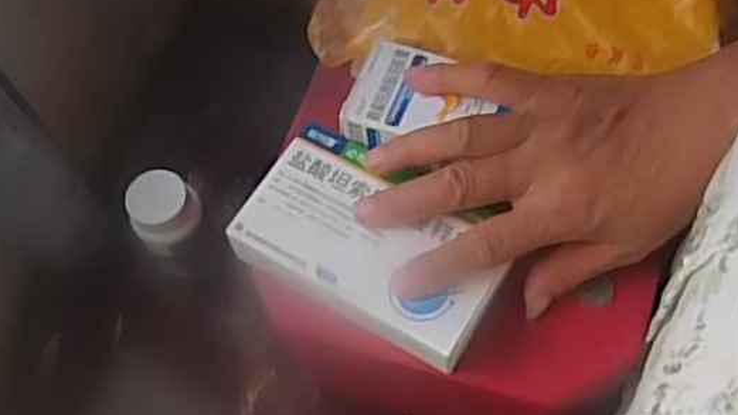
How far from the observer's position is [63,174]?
0.520 meters

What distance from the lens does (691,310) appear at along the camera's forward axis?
29.1 cm

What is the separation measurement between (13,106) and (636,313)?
35.1 centimetres

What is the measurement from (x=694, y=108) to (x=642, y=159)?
0.033 meters

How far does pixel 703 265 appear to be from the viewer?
1.002 feet

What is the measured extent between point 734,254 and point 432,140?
0.150m

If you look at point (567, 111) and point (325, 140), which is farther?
point (325, 140)

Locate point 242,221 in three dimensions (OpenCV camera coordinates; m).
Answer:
(-0.061, 0.007, 0.407)

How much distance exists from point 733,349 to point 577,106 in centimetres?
15.7

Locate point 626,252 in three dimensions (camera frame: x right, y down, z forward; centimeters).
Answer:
(12.3, 2.2, 38.6)

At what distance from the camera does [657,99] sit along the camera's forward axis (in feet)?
1.238

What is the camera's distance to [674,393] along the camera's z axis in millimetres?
267

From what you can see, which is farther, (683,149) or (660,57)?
(660,57)

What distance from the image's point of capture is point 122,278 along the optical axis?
0.598m

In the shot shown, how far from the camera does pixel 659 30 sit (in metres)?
0.420

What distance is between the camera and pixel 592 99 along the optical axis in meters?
0.383

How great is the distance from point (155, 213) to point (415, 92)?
0.196 metres

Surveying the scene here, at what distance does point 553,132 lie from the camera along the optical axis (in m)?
0.378

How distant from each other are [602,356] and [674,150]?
104 millimetres

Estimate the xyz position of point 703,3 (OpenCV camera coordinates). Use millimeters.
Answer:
(170, -103, 416)
